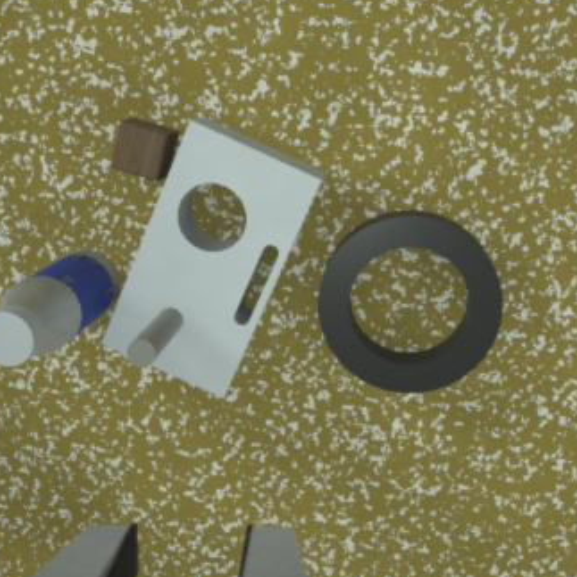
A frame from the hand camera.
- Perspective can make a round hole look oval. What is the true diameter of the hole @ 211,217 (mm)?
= 42
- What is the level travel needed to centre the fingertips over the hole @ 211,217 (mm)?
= 78
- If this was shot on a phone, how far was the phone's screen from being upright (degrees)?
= 74
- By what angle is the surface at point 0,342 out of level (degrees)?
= 0
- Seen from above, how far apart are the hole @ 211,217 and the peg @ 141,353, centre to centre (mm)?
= 71
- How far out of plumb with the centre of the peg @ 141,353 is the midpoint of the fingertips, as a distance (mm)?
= 133
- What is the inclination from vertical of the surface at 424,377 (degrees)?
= 90
